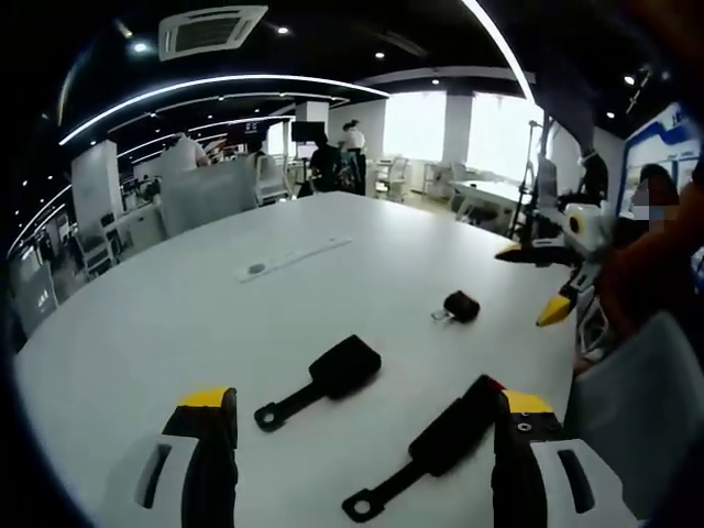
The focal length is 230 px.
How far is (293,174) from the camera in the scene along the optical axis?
3.627 m

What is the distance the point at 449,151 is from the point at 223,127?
578.4 cm

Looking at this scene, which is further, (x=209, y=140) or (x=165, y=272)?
(x=209, y=140)

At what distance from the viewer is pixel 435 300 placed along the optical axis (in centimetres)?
38.6

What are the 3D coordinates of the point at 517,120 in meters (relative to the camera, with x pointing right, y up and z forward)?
(2.701, 2.793, 2.668)

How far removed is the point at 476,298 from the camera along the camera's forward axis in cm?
39.2

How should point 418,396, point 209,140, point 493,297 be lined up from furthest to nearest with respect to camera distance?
point 209,140 > point 493,297 > point 418,396

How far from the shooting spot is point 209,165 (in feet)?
2.658

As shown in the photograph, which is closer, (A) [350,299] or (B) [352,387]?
(B) [352,387]

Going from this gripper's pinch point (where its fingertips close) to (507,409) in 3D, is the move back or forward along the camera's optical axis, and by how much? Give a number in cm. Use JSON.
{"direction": "back", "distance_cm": 4.3}

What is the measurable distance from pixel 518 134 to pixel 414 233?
4101 mm

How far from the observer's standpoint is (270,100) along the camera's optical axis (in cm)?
422.5

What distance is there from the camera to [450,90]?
319.8 centimetres

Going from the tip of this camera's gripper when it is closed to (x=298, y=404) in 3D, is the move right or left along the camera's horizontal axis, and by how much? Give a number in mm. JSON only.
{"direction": "left", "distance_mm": 74}

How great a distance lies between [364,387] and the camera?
0.249 metres

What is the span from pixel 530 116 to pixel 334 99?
441.5cm

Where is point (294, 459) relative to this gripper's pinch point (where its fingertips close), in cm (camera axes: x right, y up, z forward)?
(-7.0, -11.5, 5.6)

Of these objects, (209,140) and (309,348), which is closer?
(309,348)

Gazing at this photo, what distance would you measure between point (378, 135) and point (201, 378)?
557.3 centimetres

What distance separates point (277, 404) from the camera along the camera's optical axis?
221 millimetres

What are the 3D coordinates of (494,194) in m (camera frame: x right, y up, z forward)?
(1.128, 0.740, 1.673)

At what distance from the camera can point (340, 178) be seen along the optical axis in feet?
9.815

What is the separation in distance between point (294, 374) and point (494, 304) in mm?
353

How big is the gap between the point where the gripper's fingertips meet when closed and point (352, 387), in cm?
14.8

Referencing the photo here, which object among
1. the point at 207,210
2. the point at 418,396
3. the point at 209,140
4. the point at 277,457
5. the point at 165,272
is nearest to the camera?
the point at 277,457

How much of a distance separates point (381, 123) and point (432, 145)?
4.648ft

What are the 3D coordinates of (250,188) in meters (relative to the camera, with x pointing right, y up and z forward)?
(-0.528, 0.432, 0.946)
